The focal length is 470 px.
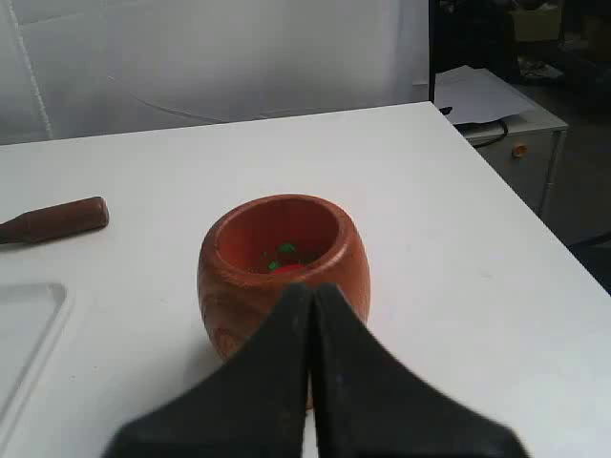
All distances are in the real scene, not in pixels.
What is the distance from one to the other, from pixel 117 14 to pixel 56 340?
51.2 cm

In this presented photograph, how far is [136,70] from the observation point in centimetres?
72.3

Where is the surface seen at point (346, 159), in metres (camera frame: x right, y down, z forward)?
(0.049, -0.061, 0.556)

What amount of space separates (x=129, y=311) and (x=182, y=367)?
77 millimetres

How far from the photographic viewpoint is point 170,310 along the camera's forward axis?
36.8cm

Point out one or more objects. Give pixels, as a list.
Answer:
- mortar (284, 272)

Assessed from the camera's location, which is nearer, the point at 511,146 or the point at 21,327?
the point at 21,327

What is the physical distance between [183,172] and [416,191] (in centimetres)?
26.9

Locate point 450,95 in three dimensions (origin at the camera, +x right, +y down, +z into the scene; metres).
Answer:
(0.365, -0.289, 1.183)

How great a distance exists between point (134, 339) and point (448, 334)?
8.88 inches

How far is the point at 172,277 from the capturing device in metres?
0.400

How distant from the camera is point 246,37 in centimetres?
71.5

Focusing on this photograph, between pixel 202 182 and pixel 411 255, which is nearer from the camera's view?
pixel 411 255

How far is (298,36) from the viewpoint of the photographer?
72.0cm

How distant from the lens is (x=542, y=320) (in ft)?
1.104

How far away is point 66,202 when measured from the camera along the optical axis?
18.45 inches

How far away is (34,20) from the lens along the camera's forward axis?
677mm

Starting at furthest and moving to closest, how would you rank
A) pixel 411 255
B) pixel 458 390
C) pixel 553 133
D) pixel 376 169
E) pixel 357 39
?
1. pixel 553 133
2. pixel 357 39
3. pixel 376 169
4. pixel 411 255
5. pixel 458 390
